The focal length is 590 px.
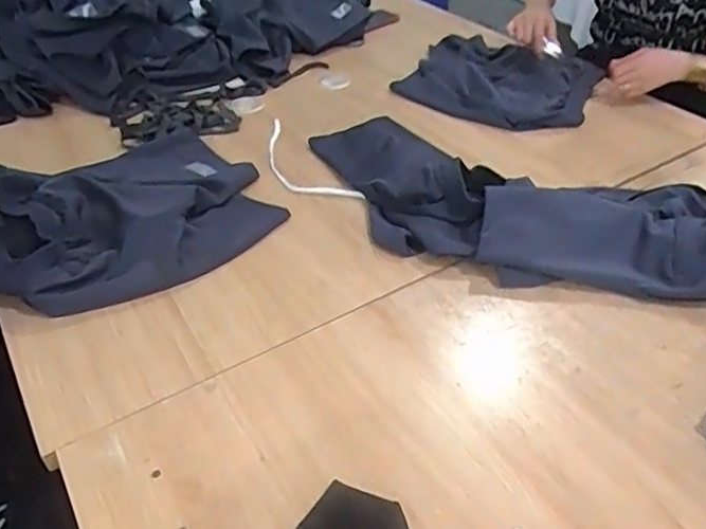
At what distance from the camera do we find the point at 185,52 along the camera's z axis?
1185mm

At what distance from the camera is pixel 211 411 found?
616 millimetres

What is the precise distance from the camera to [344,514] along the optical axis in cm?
52.1

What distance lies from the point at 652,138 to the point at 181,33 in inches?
36.12

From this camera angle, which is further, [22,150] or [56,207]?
[22,150]

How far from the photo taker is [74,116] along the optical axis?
111.3 cm

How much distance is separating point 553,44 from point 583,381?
2.734 feet

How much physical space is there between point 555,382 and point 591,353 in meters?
0.066

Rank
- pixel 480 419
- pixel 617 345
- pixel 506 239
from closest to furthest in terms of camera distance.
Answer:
pixel 480 419, pixel 617 345, pixel 506 239

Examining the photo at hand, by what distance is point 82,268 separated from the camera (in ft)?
2.513

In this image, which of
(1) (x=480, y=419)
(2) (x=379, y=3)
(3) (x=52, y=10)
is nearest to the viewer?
(1) (x=480, y=419)

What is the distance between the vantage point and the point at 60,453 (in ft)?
1.901

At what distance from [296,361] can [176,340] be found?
5.67 inches

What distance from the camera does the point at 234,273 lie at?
0.783m

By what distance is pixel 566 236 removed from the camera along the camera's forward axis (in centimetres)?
76.5

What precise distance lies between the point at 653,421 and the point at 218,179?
0.657 metres

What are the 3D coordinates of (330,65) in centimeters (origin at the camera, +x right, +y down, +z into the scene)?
(-4.7, -43.0, 128.6)

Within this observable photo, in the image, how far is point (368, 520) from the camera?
51.8 centimetres

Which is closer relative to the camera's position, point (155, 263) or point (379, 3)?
point (155, 263)

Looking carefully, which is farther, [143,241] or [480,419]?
[143,241]

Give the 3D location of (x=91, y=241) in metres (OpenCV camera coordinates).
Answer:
(-0.345, -0.030, 0.807)

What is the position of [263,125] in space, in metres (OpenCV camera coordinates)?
(-0.161, -0.251, 1.081)

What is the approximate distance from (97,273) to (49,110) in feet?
1.709
